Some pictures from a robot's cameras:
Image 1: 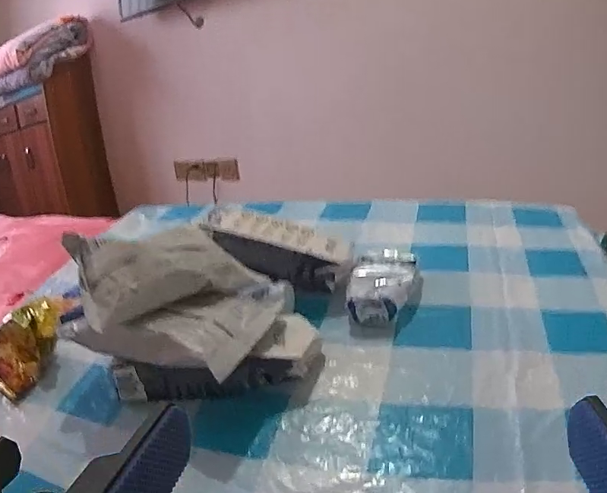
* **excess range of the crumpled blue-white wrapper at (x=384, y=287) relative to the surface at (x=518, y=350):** 55 mm
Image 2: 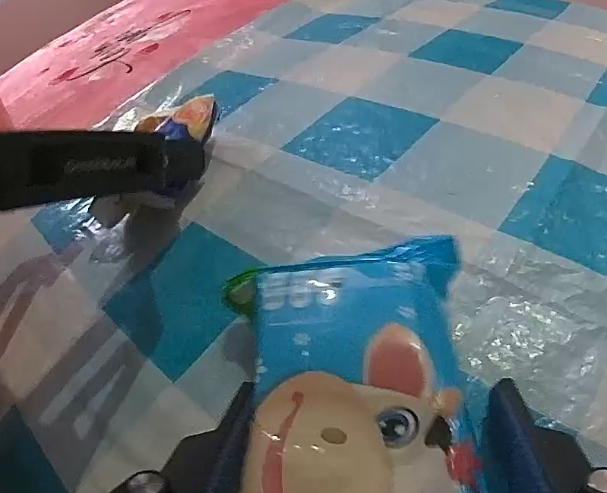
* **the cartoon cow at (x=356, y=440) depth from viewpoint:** 89 mm
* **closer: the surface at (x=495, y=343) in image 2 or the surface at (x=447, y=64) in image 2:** the surface at (x=495, y=343) in image 2
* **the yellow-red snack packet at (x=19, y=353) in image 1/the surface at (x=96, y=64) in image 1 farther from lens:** the surface at (x=96, y=64) in image 1
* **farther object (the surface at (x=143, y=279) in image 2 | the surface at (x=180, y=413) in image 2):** the surface at (x=143, y=279) in image 2
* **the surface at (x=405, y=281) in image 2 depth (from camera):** 117 mm
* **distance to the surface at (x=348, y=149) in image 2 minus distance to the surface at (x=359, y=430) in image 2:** 124 mm
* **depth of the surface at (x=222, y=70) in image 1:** 1713 mm
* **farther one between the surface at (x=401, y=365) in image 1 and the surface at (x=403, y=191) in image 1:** the surface at (x=403, y=191) in image 1
